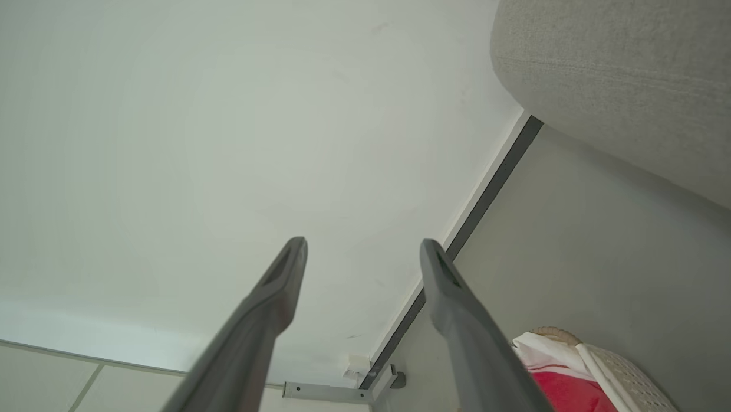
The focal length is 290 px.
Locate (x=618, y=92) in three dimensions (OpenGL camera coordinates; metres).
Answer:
(0.185, 0.084, -0.208)

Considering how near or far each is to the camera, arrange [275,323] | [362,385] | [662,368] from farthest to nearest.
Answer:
[362,385] → [662,368] → [275,323]

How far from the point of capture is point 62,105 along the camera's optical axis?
577mm

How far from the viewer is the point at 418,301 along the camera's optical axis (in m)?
0.94

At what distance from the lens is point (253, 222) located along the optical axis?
751 millimetres

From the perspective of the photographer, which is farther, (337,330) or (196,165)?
(337,330)

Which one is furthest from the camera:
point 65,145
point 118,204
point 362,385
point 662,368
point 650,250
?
point 362,385

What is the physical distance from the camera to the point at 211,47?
561 millimetres

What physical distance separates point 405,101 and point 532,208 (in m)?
0.37

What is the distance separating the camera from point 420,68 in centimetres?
61.0

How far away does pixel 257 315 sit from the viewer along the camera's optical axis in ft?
0.24

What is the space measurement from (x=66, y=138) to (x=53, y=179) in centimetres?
12.3

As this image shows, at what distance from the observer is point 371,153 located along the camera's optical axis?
0.69 m

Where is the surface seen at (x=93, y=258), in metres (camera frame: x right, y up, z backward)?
(-0.747, -0.143, -0.758)

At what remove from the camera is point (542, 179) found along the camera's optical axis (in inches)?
25.43

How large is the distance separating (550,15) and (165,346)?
1.29m

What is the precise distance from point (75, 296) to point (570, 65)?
1252 mm

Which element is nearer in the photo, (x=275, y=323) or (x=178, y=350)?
(x=275, y=323)

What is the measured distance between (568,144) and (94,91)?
0.98m

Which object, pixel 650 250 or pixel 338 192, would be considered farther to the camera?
pixel 338 192

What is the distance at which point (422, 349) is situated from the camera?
2.920 ft

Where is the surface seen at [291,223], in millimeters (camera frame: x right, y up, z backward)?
(-196, -46, -763)

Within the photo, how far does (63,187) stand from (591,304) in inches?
44.72
